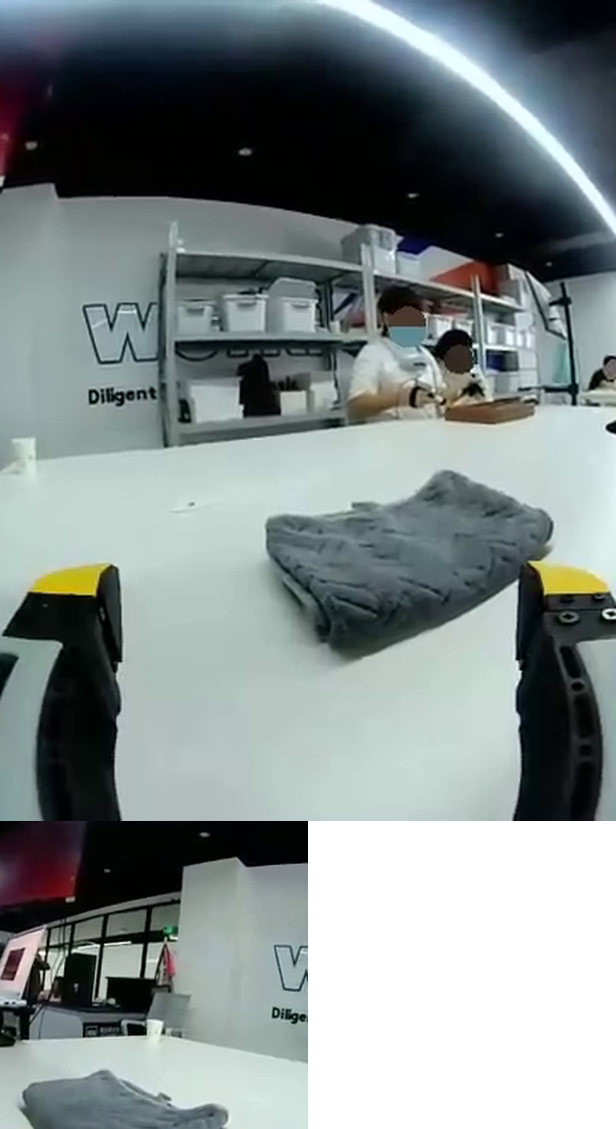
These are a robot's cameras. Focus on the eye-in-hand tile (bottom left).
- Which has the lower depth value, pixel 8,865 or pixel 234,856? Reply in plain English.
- pixel 8,865
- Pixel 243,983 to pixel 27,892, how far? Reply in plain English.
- approx 8.3 ft
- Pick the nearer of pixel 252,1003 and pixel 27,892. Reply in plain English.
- Closer: pixel 27,892
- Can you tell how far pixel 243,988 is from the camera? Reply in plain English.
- I'd say 9.5 ft.
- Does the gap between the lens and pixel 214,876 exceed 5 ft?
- Yes.
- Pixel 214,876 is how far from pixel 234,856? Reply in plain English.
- About 1.2 ft.
